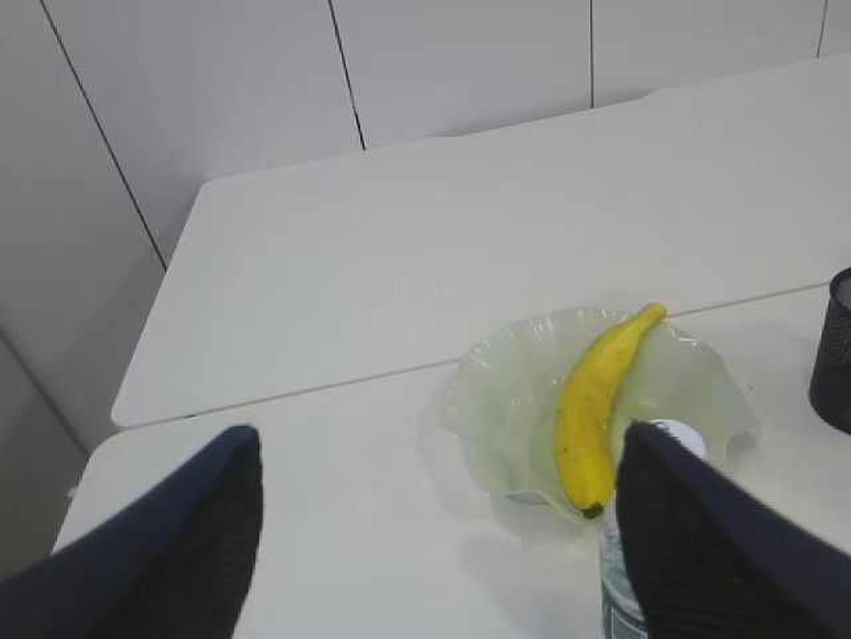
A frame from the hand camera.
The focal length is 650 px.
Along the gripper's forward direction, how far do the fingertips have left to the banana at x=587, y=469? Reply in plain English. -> The forward distance from the fingertips along the gripper's axis to the banana at x=587, y=469 is 10.2 inches.
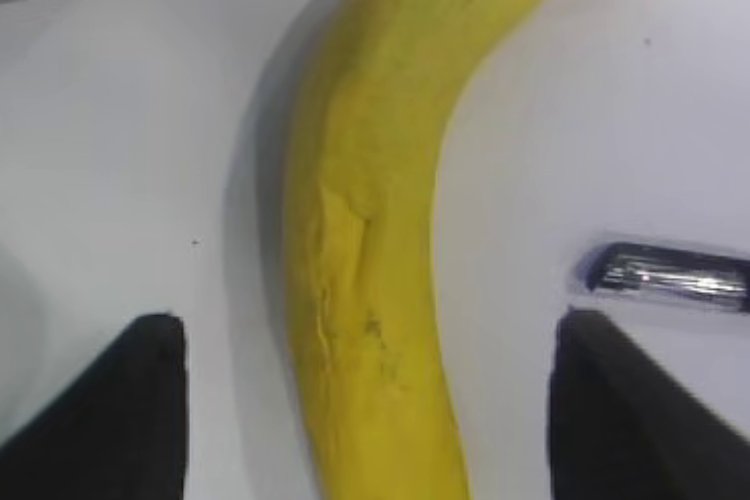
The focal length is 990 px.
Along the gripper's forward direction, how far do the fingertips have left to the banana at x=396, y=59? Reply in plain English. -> The forward distance from the fingertips along the gripper's axis to the banana at x=396, y=59 is 4.0 inches.
